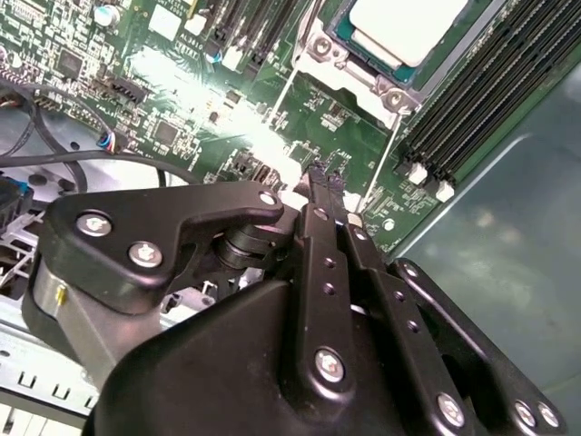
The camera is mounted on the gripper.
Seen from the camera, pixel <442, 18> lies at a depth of 0.16m.
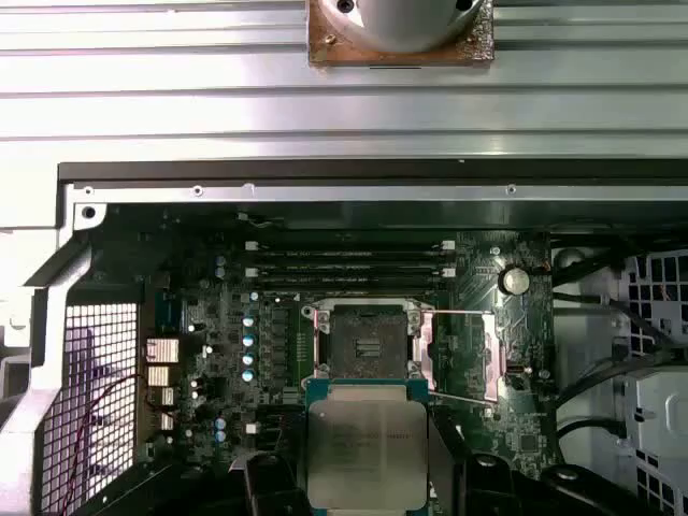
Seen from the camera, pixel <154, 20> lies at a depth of 0.36m.
